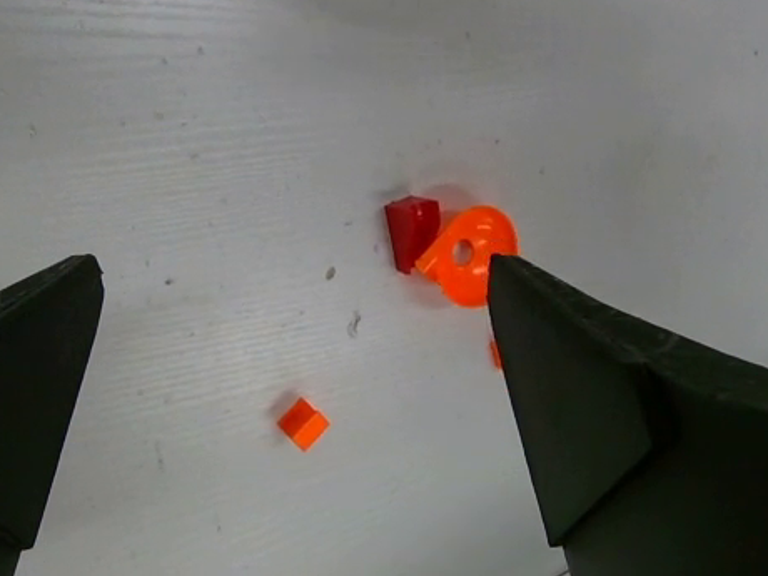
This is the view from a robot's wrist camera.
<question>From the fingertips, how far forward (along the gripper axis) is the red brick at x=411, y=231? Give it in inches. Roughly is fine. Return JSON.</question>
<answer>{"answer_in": 3}</answer>
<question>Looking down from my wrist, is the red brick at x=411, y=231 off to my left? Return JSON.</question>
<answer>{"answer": false}</answer>
